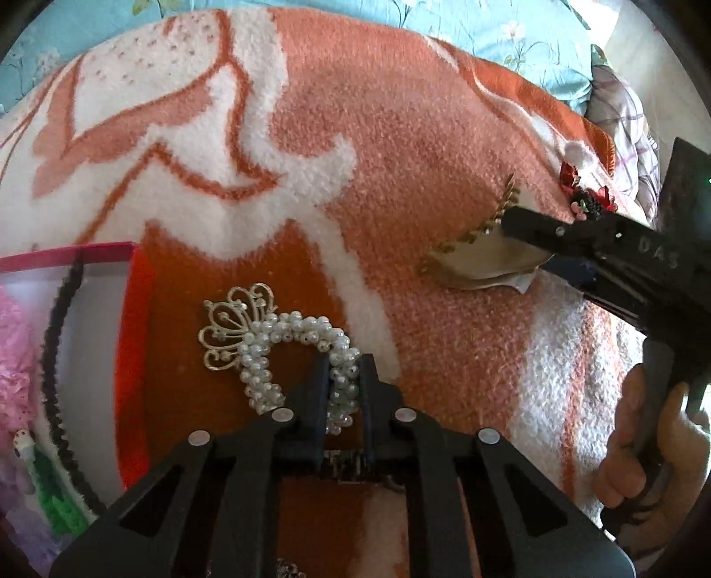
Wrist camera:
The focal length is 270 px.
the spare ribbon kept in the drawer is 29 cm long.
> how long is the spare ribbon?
29 cm
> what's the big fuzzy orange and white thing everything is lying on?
a blanket
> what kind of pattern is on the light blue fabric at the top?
a floral print
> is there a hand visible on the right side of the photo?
yes, holding a black handle
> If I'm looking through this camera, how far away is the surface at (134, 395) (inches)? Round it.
Looks like 3 inches.
